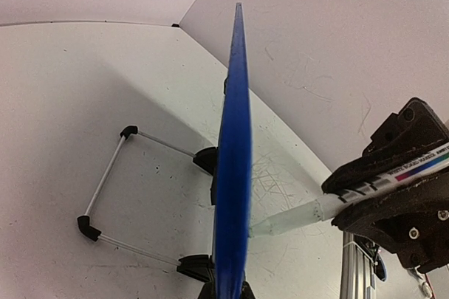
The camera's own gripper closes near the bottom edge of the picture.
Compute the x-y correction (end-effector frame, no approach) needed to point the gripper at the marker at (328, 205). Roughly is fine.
4 cm to the right and 3 cm up
